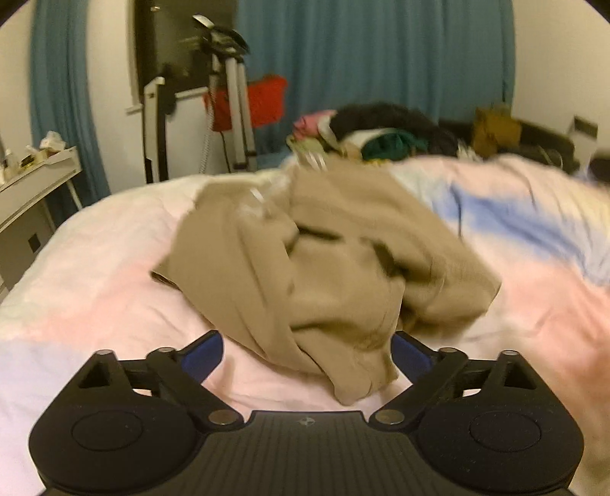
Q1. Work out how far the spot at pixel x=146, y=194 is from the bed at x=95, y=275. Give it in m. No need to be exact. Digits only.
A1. 0.21

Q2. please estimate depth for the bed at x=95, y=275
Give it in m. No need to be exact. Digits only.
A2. 0.22

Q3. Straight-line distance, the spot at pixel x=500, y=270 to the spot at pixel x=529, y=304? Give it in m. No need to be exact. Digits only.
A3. 0.05

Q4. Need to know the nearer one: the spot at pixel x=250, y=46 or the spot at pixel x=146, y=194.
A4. spot at pixel x=146, y=194

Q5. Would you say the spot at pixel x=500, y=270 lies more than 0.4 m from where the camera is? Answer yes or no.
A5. no

